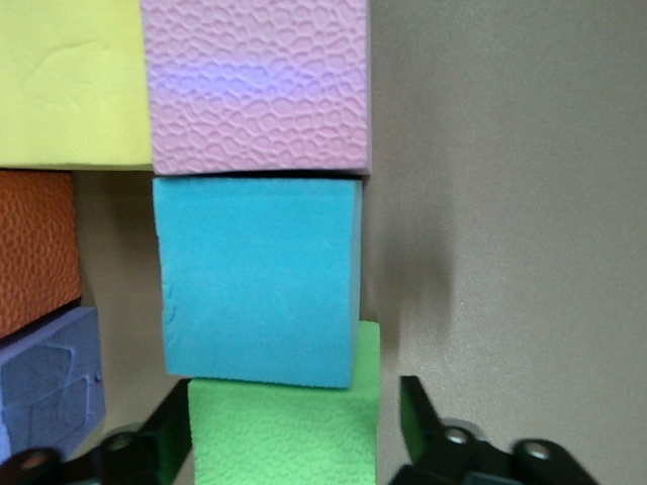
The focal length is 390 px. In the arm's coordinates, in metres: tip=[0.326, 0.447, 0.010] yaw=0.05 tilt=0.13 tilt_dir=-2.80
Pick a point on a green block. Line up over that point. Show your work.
Green block: pixel (259, 433)
Spot straight below the gripper: (300, 386)
Error right in the image ≈ -0.005 m
Error up in the image ≈ 0.006 m, ignoring height (the point only appears below the landing spot because of the viewpoint)
Image right, in the arm's axes = (cos(yaw), sin(yaw)) = (cos(0.05), sin(0.05)) = (0.999, 0.050)
Image up, in the arm's axes = (-sin(yaw), cos(yaw)) = (-0.050, 0.999)
Move = error right * image right + error up * image up = -0.005 * (0.999, 0.050) + 0.006 * (-0.050, 0.999) = (-0.005, 0.006) m
Target = tip + move = (0.326, 0.447) + (-0.005, 0.006) = (0.321, 0.453) m
Distance to move = sqrt((-0.005)^2 + 0.006^2) = 0.008 m
Already lined up (within 0.02 m)? 0.008 < 0.02, so yes
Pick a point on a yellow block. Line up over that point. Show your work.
Yellow block: pixel (73, 65)
Spot straight below the gripper: (300, 386)
Error right in the image ≈ -0.052 m
Error up in the image ≈ 0.117 m
Image right, in the arm's axes = (cos(yaw), sin(yaw)) = (cos(0.05), sin(0.05)) = (0.999, 0.050)
Image up, in the arm's axes = (-sin(yaw), cos(yaw)) = (-0.050, 0.999)
Move = error right * image right + error up * image up = -0.052 * (0.999, 0.050) + 0.117 * (-0.050, 0.999) = (-0.058, 0.114) m
Target = tip + move = (0.326, 0.447) + (-0.058, 0.114) = (0.268, 0.561) m
Distance to move = sqrt((-0.058)^2 + 0.114^2) = 0.128 m
Already lined up (within 0.02 m)? 0.128 >= 0.02, so no
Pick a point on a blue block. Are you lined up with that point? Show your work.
Blue block: pixel (259, 253)
Spot straight below the gripper: (300, 386)
Error right in the image ≈ -0.002 m
Error up in the image ≈ 0.065 m
Image right, in the arm's axes = (cos(yaw), sin(yaw)) = (cos(0.05), sin(0.05)) = (0.999, 0.050)
Image up, in the arm's axes = (-sin(yaw), cos(yaw)) = (-0.050, 0.999)
Move = error right * image right + error up * image up = -0.002 * (0.999, 0.050) + 0.065 * (-0.050, 0.999) = (-0.005, 0.065) m
Target = tip + move = (0.326, 0.447) + (-0.005, 0.065) = (0.321, 0.512) m
Distance to move = sqrt((-0.005)^2 + 0.065^2) = 0.065 m
Lined up (within 0.02 m)? 0.065 >= 0.02, so no
